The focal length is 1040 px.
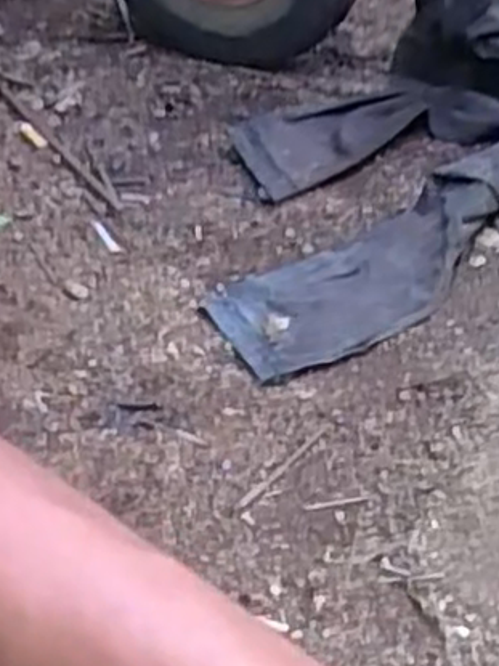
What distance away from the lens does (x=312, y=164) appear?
86.4 centimetres

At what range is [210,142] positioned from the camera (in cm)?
91.4

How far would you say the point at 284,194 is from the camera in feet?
2.77

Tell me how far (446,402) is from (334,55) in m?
0.45

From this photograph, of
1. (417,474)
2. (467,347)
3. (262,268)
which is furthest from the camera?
(262,268)

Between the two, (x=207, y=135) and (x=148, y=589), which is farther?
(x=207, y=135)

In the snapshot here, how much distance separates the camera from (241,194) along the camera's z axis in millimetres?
852

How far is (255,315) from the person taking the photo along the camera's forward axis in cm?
73.8

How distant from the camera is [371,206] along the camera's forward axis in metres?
0.83

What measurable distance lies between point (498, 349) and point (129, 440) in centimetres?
25.2

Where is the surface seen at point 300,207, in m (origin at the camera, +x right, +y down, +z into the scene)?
(0.042, -0.098, 0.832)

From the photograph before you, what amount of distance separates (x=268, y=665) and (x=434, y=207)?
56.6cm

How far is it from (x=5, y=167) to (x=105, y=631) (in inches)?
25.01

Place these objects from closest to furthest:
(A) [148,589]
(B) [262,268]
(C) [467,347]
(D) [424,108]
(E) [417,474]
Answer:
1. (A) [148,589]
2. (E) [417,474]
3. (C) [467,347]
4. (B) [262,268]
5. (D) [424,108]

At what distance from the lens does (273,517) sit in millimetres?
612

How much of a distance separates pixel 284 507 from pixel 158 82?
1.605 feet

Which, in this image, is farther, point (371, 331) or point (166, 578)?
point (371, 331)

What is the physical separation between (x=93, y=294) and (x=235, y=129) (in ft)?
0.78

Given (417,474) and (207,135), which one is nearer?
(417,474)

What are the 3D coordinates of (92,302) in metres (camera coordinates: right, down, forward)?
(-0.110, -0.021, 0.756)

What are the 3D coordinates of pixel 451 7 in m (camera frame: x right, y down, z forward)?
(0.166, -0.265, 0.858)

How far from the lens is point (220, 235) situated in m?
0.81

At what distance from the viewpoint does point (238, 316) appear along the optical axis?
734 millimetres
